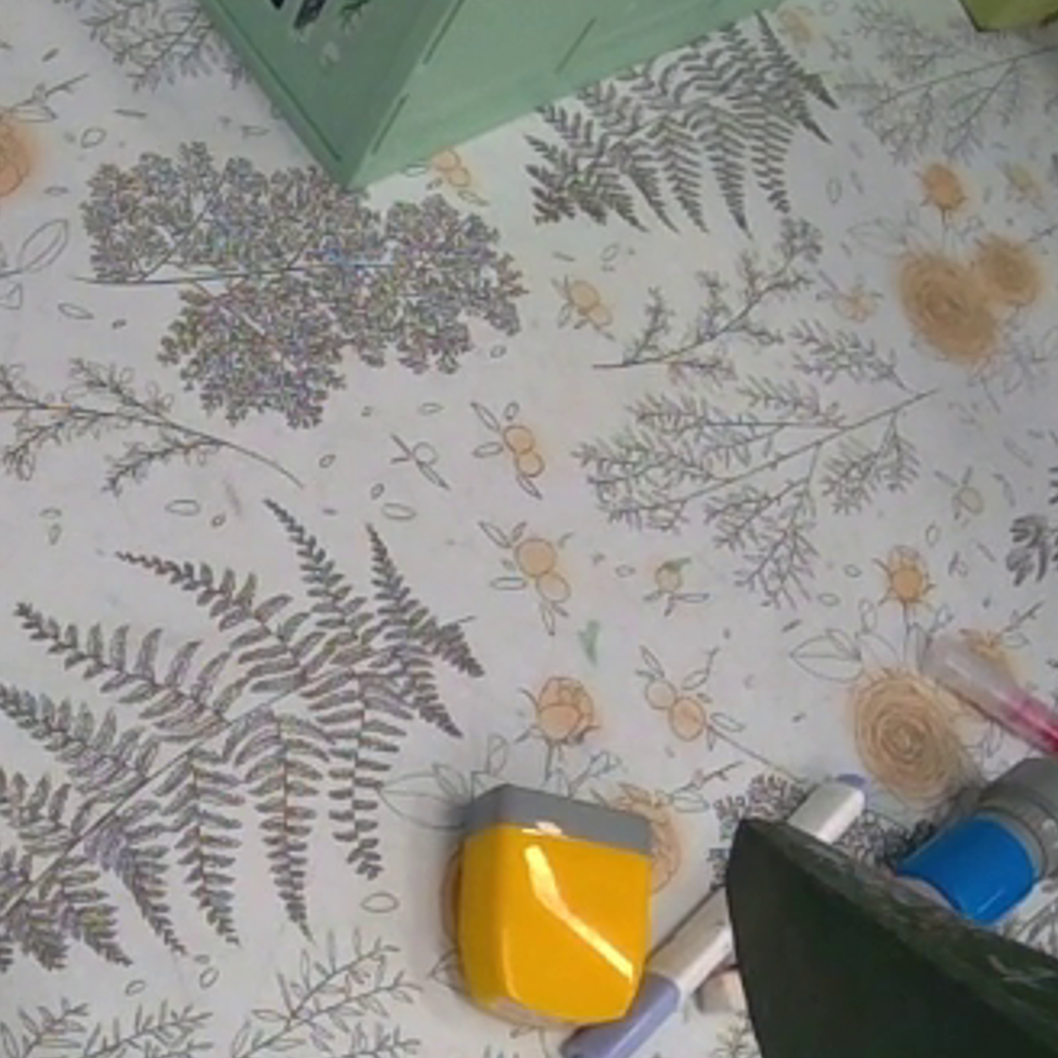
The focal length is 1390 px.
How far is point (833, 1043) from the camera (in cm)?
11.8
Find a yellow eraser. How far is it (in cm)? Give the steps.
Pixel: (553, 901)
Opposite edges: (546, 1024), (558, 799)
Size in pixels = sqrt((558 - 546)^2 + (1024 - 799)^2) = 225 px
Actual size ≈ 5.2 cm
Distance = focal length * actual size / size in pixels = 1390 * 5.2 / 225 = 32.1 cm
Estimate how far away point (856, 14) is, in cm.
52.6
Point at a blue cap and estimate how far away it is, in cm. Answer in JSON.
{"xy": [969, 862], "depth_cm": 37.1}
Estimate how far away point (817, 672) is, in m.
0.407
